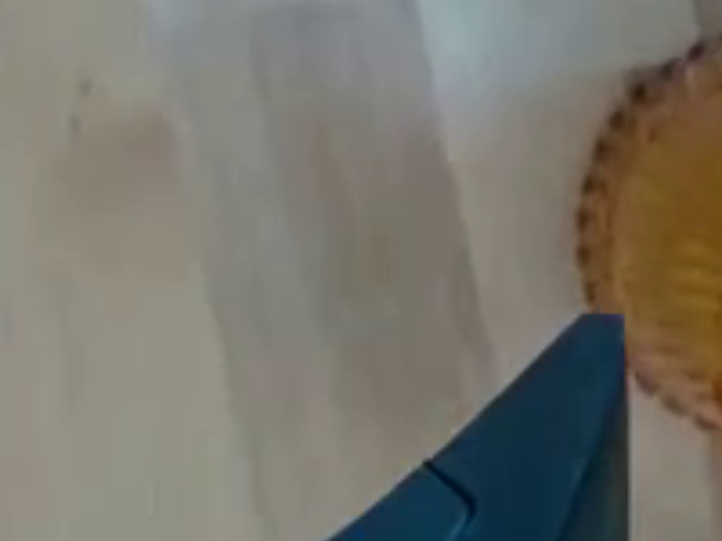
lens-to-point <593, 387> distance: 0.09 meters
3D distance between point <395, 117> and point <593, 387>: 0.11 meters
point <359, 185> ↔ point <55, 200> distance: 0.05 meters
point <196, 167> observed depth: 0.20 meters
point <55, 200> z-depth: 0.21 meters
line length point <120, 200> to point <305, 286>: 0.03 meters
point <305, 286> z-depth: 0.20 meters
